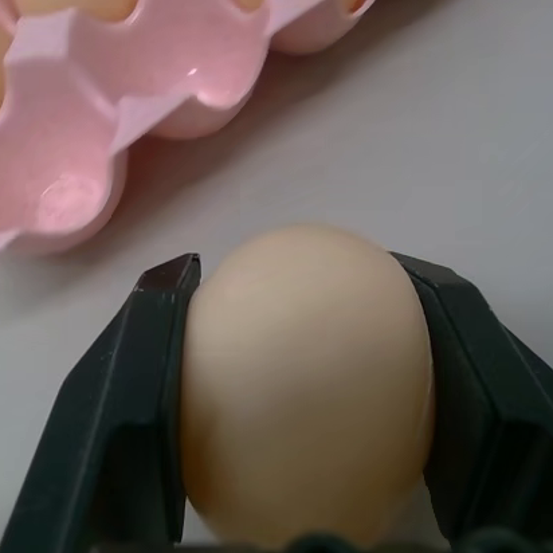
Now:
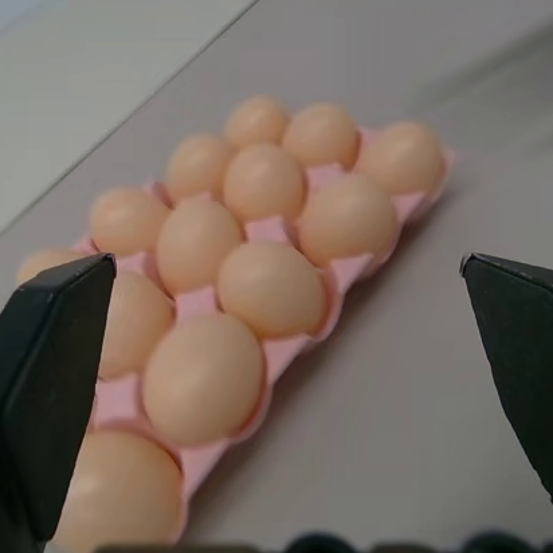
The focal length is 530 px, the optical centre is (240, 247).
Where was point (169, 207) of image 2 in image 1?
out of view
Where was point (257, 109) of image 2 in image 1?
out of view
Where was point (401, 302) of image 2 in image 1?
[459, 25]
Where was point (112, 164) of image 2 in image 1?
out of view
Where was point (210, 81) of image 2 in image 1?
out of view
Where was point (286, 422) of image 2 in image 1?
[274, 134]
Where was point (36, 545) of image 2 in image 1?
on the gripper
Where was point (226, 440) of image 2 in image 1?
[187, 106]
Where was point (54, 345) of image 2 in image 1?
on the gripper
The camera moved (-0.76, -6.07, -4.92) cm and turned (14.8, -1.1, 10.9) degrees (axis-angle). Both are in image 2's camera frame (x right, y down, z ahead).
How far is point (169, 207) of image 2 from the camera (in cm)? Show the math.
Match in image 1: out of view, so can't triangulate
Estimated depth ≈ 27.0 cm
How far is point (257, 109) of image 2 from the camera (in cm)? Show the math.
Match in image 1: out of view, so can't triangulate
Estimated depth ≈ 28.6 cm
